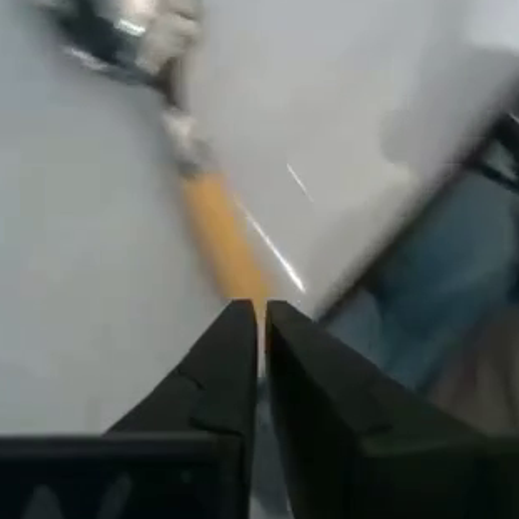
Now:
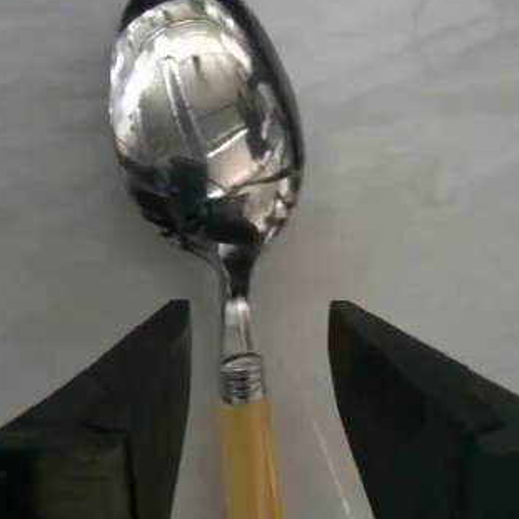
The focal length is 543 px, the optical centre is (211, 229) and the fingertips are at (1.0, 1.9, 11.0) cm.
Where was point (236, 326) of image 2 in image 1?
[180, 135]
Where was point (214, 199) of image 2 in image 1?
[137, 37]
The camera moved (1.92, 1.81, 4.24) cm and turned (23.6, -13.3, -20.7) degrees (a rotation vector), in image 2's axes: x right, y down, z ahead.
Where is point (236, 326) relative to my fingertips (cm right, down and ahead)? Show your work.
Same point in image 1: (180, 135)
Lens distortion: small
With the camera's turn undone = (180, 135) rotated by (-23.6, 13.3, 20.7) degrees = (302, 377)
Parallax in x = 302 - 236 = 66 px
Pixels from centre = 302 - 211 = 91 px
Depth = (focal length × move right - pixels from centre × move ahead) / parallax = (543 × 1.92 - 91 × 4.24) / 66 = (1042.56 - 385.84) / 66 = 656.72 / 66 = 10.0 cm
Right of the camera = (x - centre x) × depth / focal length = (236 - 211) × 10.0 / 543 = 0.5 cm
Down from the camera = (y - centre y) × depth / focal length = (326 - 229) × 10.0 / 543 = 1.8 cm
Offset = (right, down, depth) - fingertips = (0.5, 1.8, 10.0) - (1.0, 1.9, 11.0) = (-0.5, -0.1, -1.0) cm
Between the fingers? yes
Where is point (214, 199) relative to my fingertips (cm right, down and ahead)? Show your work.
Same point in image 1: (137, 37)
Lens distortion: small
With the camera's turn undone = (137, 37) rotated by (-23.6, 13.3, 20.7) degrees = (293, 274)
Parallax in x = 293 - 214 = 79 px
Pixels from centre = 293 - 211 = 82 px
Depth = (focal length × move right - pixels from centre × move ahead) / parallax = (543 × 1.92 - 82 × 4.24) / 79 = (1042.56 - 347.68) / 79 = 694.88 / 79 = 8.8 cm
Right of the camera = (x - centre x) × depth / focal length = (214 - 211) × 8.8 / 543 = 0.0 cm
Down from the camera = (y - centre y) × depth / focal length = (199 - 229) × 8.8 / 543 = -0.5 cm
Offset = (right, down, depth) - fingertips = (0.0, -0.5, 8.8) - (1.0, 1.9, 11.0) = (-1.0, -2.4, -2.2) cm
Between the fingers? no
